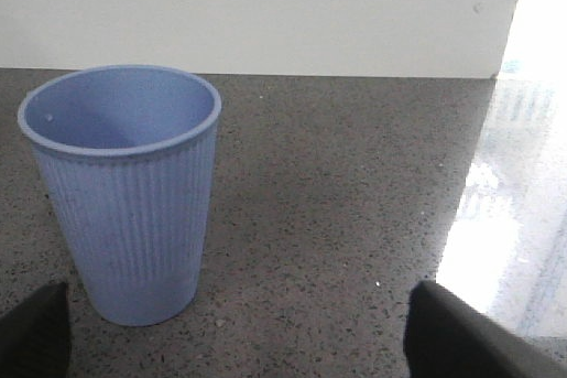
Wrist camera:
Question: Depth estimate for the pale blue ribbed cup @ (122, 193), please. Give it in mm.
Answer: 208 mm.

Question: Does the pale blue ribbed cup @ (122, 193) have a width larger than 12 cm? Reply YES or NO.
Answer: NO.

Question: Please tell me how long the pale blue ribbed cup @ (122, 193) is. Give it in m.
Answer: 0.121 m.

